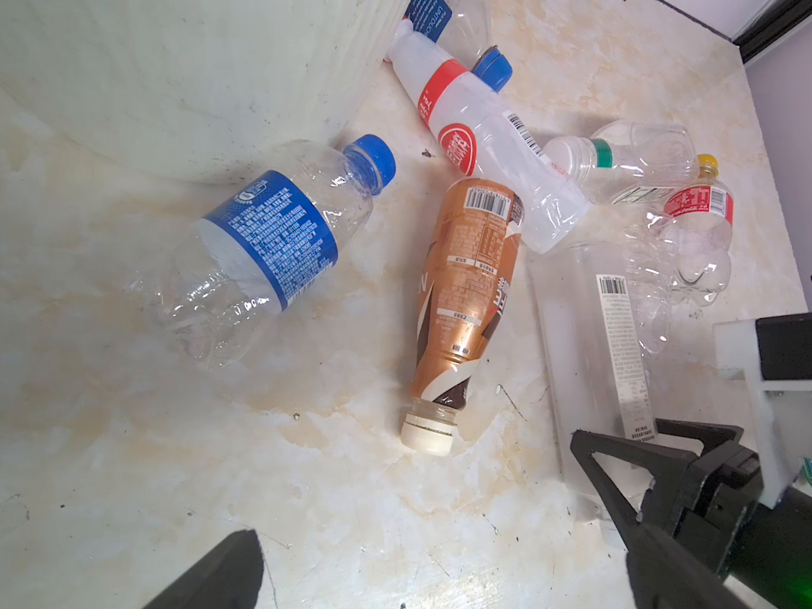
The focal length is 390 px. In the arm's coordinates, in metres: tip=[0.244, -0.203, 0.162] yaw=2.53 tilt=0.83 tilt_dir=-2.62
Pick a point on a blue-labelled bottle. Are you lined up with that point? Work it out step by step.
Blue-labelled bottle: at (263, 245)
Where the gripper would land, going straight down: (326, 492)
Offset right in the image ≈ -0.048 m
Offset up in the image ≈ 0.109 m
Image right, in the arm's axes = (cos(yaw), sin(yaw)) = (cos(2.53), sin(2.53)) = (-0.819, 0.574)
Image up, in the arm's axes = (-sin(yaw), cos(yaw)) = (-0.574, -0.819)
Move = offset right · image right + offset up · image up = -0.048 · (-0.819, 0.574) + 0.109 · (-0.574, -0.819) = (-0.023, -0.117) m
New position = tip + move = (0.244, -0.203) + (-0.023, -0.117) = (0.221, -0.320) m
Length of the move = √((-0.023)² + (-0.117)²) = 0.119 m
Lined up (within 0.02 m)? 0.119 ≥ 0.02, so no
